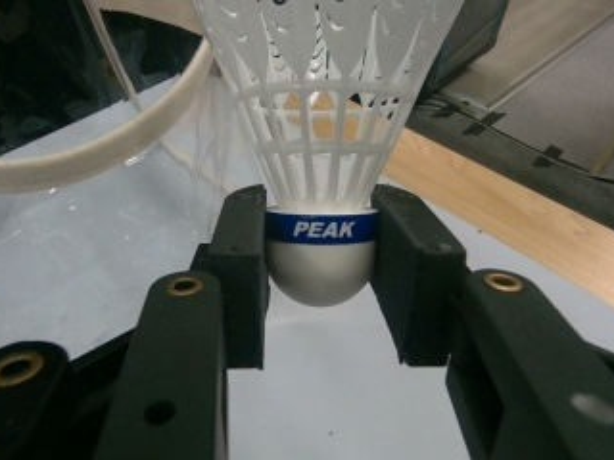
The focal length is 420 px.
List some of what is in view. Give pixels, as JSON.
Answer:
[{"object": "white plastic shuttlecock", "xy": [325, 144]}]

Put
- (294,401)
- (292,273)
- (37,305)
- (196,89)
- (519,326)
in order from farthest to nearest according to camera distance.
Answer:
1. (37,305)
2. (294,401)
3. (196,89)
4. (292,273)
5. (519,326)

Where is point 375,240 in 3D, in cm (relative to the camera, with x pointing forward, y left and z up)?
(9.8, -1.6, -0.2)

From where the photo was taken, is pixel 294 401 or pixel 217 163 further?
pixel 217 163

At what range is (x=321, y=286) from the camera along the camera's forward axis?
0.313 ft

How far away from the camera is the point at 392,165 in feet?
1.431

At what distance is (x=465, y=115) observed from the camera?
1.636 metres

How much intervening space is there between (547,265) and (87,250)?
385mm

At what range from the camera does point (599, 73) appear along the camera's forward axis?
5.999 ft

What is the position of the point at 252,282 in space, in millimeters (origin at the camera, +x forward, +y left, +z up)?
(75, 10, -10)

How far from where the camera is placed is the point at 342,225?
0.094 m

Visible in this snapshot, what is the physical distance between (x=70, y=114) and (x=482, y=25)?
5.677ft

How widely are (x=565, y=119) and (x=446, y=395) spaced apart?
1701mm

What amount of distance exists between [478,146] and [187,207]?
4.540 ft

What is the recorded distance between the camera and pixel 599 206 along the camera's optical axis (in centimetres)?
132.8

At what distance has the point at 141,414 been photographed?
47 mm

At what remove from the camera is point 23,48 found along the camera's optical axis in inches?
12.40

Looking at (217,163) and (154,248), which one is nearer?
(154,248)
